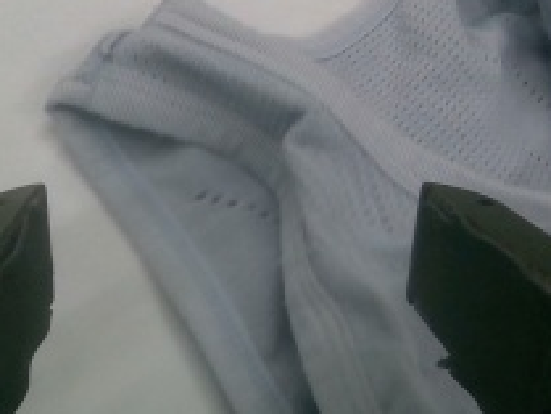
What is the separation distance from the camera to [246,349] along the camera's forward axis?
15.1cm

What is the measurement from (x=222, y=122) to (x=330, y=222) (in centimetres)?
4.2

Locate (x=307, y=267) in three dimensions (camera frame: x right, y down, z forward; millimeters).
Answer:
(7, 16, 152)

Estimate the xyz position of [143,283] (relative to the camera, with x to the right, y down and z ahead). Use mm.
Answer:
(-35, 20, 149)

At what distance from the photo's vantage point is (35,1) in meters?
0.176

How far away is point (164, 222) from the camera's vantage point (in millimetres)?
158

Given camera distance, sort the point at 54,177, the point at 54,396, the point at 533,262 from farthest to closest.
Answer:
the point at 54,177
the point at 54,396
the point at 533,262

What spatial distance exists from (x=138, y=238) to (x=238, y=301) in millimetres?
32

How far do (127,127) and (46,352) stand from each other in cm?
6.8

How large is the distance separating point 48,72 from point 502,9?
7.04 inches

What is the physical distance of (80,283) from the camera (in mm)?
143

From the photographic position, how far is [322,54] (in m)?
0.200

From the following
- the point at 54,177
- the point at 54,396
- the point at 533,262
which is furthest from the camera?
the point at 54,177

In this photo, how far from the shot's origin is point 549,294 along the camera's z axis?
7.7cm

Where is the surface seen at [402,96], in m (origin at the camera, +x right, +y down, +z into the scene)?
(0.042, -0.038, 0.207)

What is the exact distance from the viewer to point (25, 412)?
0.414 ft

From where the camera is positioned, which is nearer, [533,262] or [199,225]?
[533,262]

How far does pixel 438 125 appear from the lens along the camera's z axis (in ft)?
0.679

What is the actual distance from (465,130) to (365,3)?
0.192ft

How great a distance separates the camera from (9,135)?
6.01 inches

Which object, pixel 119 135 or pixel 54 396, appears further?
pixel 119 135

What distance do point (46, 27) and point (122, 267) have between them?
0.276ft

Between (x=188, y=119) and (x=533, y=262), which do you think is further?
(x=188, y=119)
